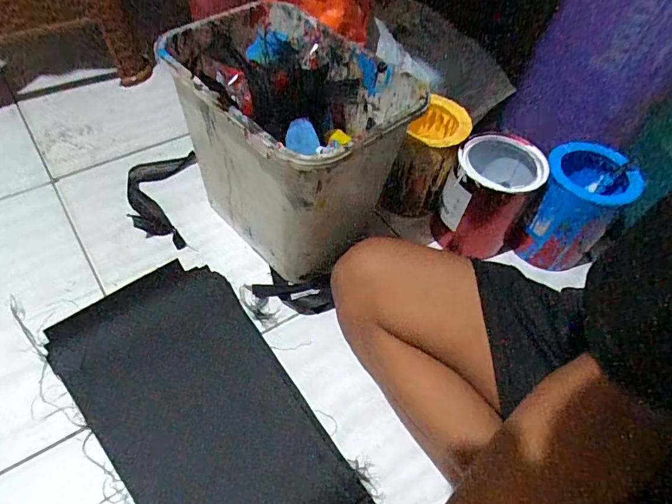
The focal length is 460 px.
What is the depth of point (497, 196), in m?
0.582
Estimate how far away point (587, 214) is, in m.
0.573
